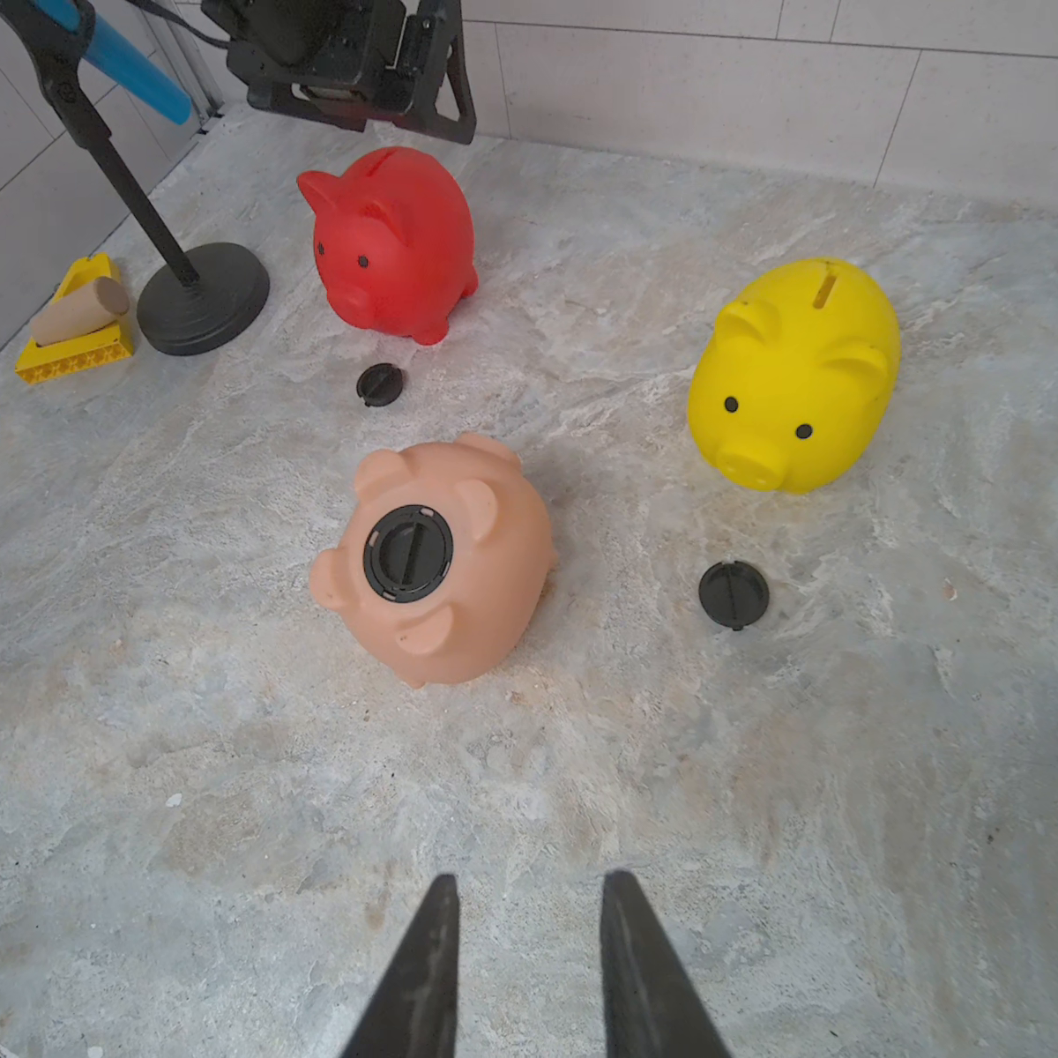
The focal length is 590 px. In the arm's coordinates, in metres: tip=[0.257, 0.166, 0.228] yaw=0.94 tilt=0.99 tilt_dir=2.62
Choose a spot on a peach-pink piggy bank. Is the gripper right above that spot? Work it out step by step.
Peach-pink piggy bank: pixel (434, 564)
Going straight down, the gripper lands at: (603, 916)
Offset right in the image ~ -0.065 m
Offset up in the image ~ 0.128 m
Image right, in the arm's axes = (cos(yaw), sin(yaw)) = (cos(0.94), sin(0.94)) = (0.590, 0.808)
Image up, in the arm's axes = (-sin(yaw), cos(yaw)) = (-0.808, 0.590)
Move = offset right * image right + offset up * image up = -0.065 * (0.590, 0.808) + 0.128 * (-0.808, 0.590) = (-0.142, 0.023) m
New position = tip + move = (0.257, 0.166) + (-0.142, 0.023) = (0.115, 0.189) m
Length of the move = sqrt((-0.142)**2 + 0.023**2) = 0.144 m
Lined up (within 0.02 m)? 0.144 >= 0.02, so no
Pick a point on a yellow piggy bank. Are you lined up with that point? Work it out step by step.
Yellow piggy bank: pixel (795, 376)
Going straight down, the gripper lands at: (603, 916)
Offset right in the image ~ 0.107 m
Offset up in the image ~ 0.208 m
Image right, in the arm's axes = (cos(yaw), sin(yaw)) = (cos(0.94), sin(0.94)) = (0.590, 0.808)
Image up, in the arm's axes = (-sin(yaw), cos(yaw)) = (-0.808, 0.590)
Move = offset right * image right + offset up * image up = 0.107 * (0.590, 0.808) + 0.208 * (-0.808, 0.590) = (-0.105, 0.209) m
New position = tip + move = (0.257, 0.166) + (-0.105, 0.209) = (0.152, 0.375) m
Length of the move = sqrt((-0.105)**2 + 0.209**2) = 0.234 m
Lined up (within 0.02 m)? 0.234 >= 0.02, so no
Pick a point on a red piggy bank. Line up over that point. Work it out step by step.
Red piggy bank: pixel (398, 242)
Going straight down, the gripper lands at: (603, 916)
Offset right in the image ~ -0.110 m
Offset up in the image ~ 0.356 m
Image right, in the arm's axes = (cos(yaw), sin(yaw)) = (cos(0.94), sin(0.94)) = (0.590, 0.808)
Image up, in the arm's axes = (-sin(yaw), cos(yaw)) = (-0.808, 0.590)
Move = offset right * image right + offset up * image up = -0.110 * (0.590, 0.808) + 0.356 * (-0.808, 0.590) = (-0.353, 0.121) m
New position = tip + move = (0.257, 0.166) + (-0.353, 0.121) = (-0.096, 0.287) m
Length of the move = sqrt((-0.353)**2 + 0.121**2) = 0.373 m
Lined up before moving (within 0.02 m)? 0.373 >= 0.02, so no
